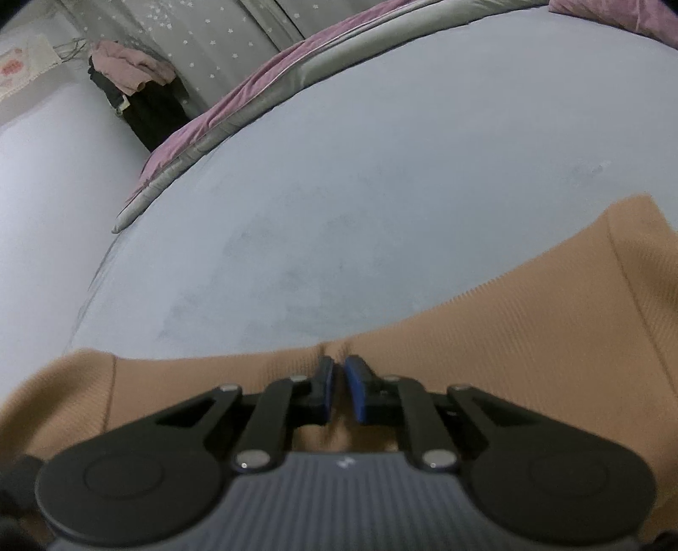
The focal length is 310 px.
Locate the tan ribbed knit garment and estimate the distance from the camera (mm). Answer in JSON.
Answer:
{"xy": [509, 352], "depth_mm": 120}

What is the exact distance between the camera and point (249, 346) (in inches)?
9.42

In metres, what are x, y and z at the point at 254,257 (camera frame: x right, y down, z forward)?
(-0.093, -0.032, 0.314)

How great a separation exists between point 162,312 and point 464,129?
41.8 cm

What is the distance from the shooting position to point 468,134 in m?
0.25

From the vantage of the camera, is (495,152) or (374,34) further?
(374,34)

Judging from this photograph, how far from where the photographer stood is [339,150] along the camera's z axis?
0.36 metres

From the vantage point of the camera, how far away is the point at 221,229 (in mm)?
408

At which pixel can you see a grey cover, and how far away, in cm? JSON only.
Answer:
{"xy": [382, 178], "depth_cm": 27.6}

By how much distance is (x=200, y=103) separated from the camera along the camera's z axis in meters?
1.97

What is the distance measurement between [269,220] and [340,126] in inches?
7.41

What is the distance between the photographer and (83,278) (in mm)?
1431

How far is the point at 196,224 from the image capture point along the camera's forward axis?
489mm

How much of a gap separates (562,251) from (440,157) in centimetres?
15.9

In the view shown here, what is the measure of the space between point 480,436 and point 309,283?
19.5 cm

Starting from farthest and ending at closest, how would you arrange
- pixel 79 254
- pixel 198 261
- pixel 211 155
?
pixel 79 254 → pixel 211 155 → pixel 198 261

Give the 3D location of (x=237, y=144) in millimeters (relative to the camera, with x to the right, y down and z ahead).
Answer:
(-265, -360, 693)

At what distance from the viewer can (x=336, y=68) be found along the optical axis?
651 mm

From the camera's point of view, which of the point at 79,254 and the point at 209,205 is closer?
the point at 209,205
